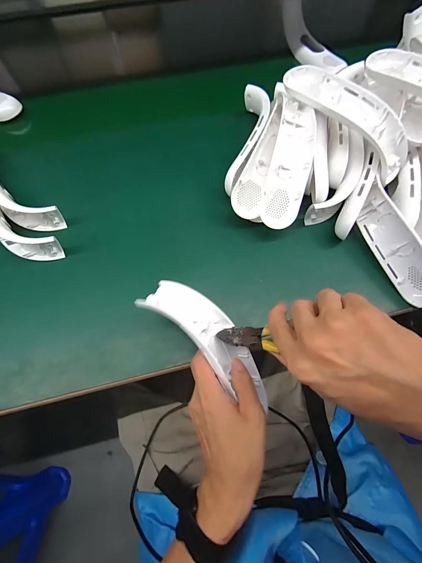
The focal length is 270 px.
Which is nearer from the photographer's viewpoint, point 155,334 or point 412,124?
point 155,334

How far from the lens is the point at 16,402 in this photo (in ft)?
0.977

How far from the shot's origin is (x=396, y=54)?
14.08 inches

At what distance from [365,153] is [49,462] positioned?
3.819 feet

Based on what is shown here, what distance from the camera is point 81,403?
1097mm

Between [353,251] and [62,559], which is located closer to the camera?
[353,251]

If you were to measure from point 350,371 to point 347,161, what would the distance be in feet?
0.982

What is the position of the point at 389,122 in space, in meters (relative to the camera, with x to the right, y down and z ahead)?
(0.224, -0.199, 0.337)

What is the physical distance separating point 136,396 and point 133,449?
0.096m

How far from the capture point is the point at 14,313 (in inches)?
13.73

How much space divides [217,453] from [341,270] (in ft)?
0.880

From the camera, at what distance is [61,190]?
0.427m

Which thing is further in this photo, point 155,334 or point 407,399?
point 155,334

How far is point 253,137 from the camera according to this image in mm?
378

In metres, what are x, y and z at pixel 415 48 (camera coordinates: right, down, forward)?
(0.304, -0.346, 0.399)

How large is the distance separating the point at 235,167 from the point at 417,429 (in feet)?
1.104

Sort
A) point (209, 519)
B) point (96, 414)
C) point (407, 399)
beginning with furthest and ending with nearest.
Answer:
point (96, 414) → point (209, 519) → point (407, 399)

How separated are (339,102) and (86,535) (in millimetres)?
1351

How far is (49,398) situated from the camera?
303mm

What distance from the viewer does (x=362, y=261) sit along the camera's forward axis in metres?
0.361

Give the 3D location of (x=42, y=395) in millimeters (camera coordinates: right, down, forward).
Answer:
(-190, 128, 302)

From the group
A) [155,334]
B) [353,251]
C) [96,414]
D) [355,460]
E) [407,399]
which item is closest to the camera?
[407,399]

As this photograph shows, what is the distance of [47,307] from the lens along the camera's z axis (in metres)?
0.348
